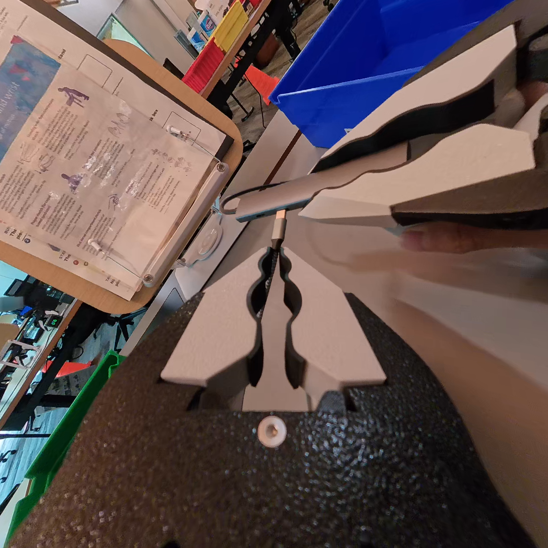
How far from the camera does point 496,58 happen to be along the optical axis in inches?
3.39

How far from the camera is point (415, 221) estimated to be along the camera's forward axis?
9.5 centimetres

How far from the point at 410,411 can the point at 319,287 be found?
0.05 metres

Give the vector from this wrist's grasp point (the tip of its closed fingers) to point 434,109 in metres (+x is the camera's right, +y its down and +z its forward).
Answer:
(0.069, -0.057, -0.053)

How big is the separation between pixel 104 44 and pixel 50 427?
4.54m

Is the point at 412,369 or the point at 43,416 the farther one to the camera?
the point at 43,416

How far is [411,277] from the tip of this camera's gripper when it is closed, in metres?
0.13

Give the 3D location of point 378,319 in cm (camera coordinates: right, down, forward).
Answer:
(3.8, 1.7, 8.4)

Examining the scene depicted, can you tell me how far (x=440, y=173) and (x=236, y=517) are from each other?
115mm

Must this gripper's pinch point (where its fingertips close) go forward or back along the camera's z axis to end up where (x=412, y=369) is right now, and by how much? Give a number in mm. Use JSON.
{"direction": "back", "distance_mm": 85}

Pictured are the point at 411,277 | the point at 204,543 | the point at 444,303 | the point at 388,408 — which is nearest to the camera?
the point at 204,543

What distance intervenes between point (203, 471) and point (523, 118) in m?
0.16

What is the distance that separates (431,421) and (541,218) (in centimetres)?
6.8

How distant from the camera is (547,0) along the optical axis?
0.265ft

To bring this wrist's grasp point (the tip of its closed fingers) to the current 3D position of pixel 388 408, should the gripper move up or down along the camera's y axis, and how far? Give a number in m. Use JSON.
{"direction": "down", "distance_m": 0.048}

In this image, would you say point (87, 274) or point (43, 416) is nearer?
point (87, 274)

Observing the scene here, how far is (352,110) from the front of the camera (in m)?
0.23

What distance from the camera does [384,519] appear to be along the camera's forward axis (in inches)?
1.54

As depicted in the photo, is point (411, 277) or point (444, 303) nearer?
point (444, 303)

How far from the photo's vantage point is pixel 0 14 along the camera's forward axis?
290mm

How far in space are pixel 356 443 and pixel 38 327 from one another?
2.37 meters

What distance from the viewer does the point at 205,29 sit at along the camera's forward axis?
1.76 meters

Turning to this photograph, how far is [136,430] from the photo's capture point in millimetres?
54

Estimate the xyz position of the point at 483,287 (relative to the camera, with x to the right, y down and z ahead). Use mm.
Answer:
(148, 10, 163)

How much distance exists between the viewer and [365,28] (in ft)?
1.11

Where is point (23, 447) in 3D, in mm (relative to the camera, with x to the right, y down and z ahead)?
(-3737, 2595, 3430)

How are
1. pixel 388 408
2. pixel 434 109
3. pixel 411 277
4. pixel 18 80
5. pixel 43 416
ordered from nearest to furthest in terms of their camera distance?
pixel 388 408 → pixel 434 109 → pixel 411 277 → pixel 18 80 → pixel 43 416
